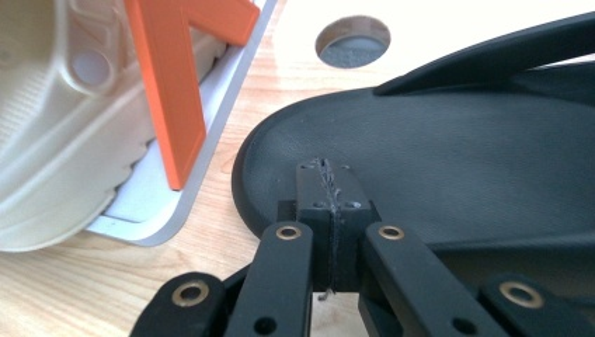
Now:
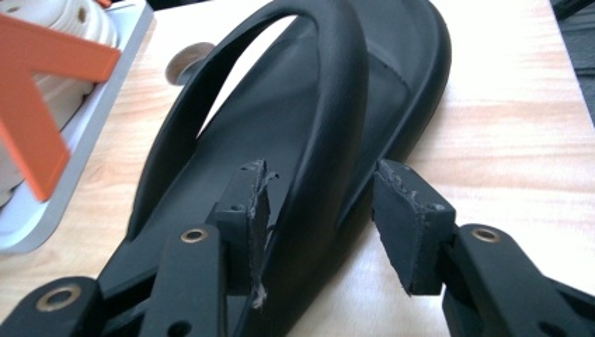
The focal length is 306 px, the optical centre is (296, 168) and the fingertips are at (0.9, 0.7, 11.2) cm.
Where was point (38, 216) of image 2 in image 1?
[171, 208]
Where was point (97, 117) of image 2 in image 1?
[233, 88]
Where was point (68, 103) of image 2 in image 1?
[202, 64]
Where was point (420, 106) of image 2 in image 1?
out of view
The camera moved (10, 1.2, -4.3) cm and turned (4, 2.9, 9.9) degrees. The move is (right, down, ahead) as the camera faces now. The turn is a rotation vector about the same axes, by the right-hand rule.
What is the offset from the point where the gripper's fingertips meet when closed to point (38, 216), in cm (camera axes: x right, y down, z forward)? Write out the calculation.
Match in image 1: (171, 208)
Lens distortion: small
Without the rotation = (171, 208) rotated by (-4, -2.9, -9.9) degrees = (162, 254)
Disparity in x = 162 - 38 = 124 px
Pixels from centre = 162 - 296 = -134 px
Depth = (focal length * move right - pixels from centre * move ahead) / disparity = (306 * 10 - (-134) * (-4.3)) / 124 = (3060 - 576.2) / 124 = 2483.8 / 124 = 20.0 cm
Right of the camera ~ -17.1 cm
Down from the camera ~ 3.2 cm
Offset = (right, down, depth) - fingertips = (-17.1, 3.2, 20.0) - (0.9, 0.7, 11.2) = (-18.0, 2.5, 8.8) cm
Between the fingers? no
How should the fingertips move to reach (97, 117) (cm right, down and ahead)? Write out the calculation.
Match in image 1: (233, 88)
Lens distortion: small
Without the rotation = (233, 88) rotated by (-4, -2.9, -9.9) degrees = (207, 123)
Disparity in x = 207 - 97 = 110 px
Pixels from centre = 207 - 296 = -89 px
Depth = (focal length * move right - pixels from centre * move ahead) / disparity = (306 * 10 - (-89) * (-4.3)) / 110 = (3060 - 382.7) / 110 = 2677.3 / 110 = 24.3 cm
Right of the camera = (x - centre x) * depth / focal length = (97 - 296) * 24.3 / 306 = -15.8 cm
Down from the camera = (y - centre y) * depth / focal length = (117 - 168) * 24.3 / 306 = -4.0 cm
Offset = (right, down, depth) - fingertips = (-15.8, -4.0, 24.3) - (0.9, 0.7, 11.2) = (-16.7, -4.7, 13.1) cm
Between the fingers? no
